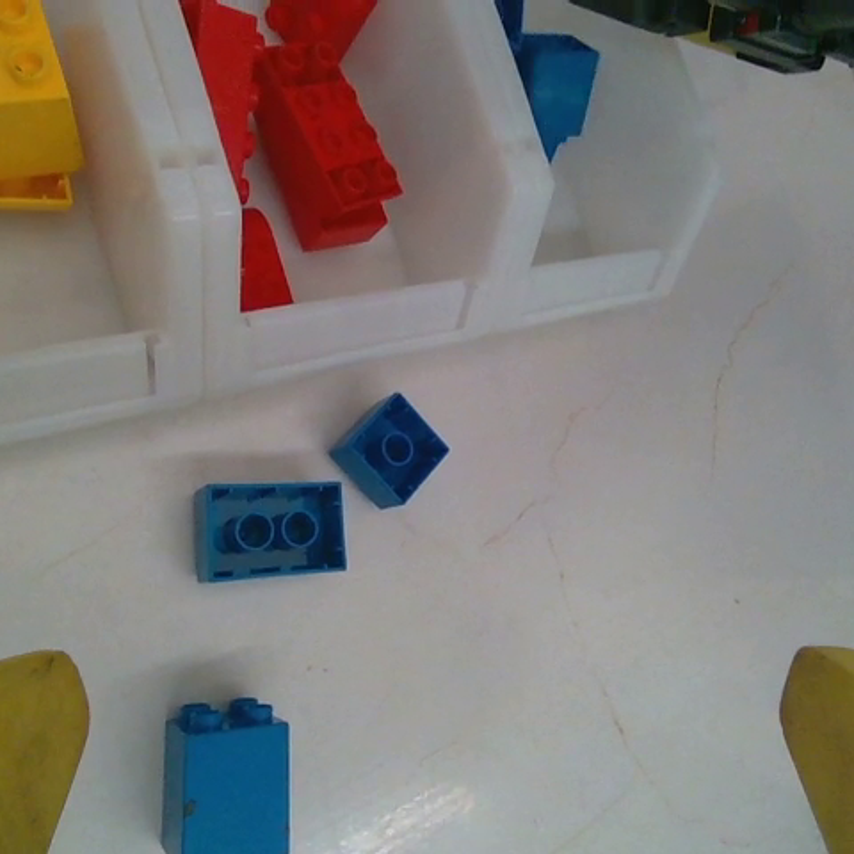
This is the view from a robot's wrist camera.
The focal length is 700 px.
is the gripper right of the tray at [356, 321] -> yes
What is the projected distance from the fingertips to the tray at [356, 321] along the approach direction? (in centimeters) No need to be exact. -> 17 centimeters
